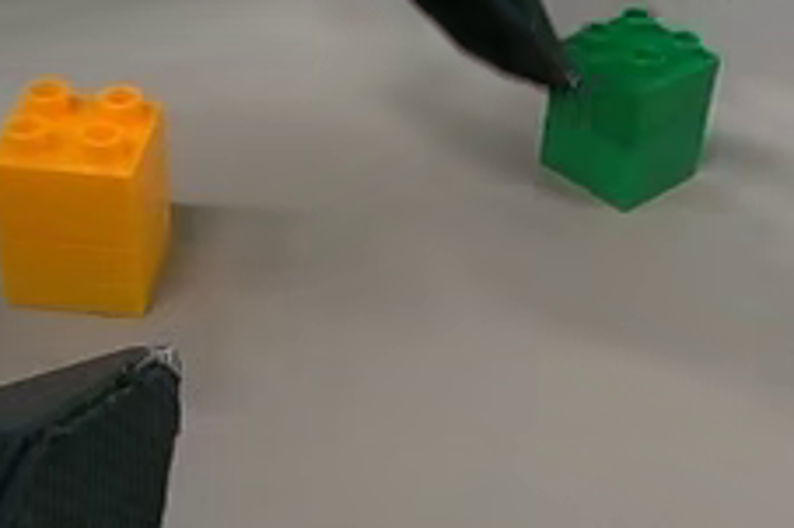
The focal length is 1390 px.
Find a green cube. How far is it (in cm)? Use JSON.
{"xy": [624, 134], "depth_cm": 34.8}
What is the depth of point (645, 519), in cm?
27.1
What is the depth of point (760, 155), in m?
0.390
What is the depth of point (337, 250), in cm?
33.0
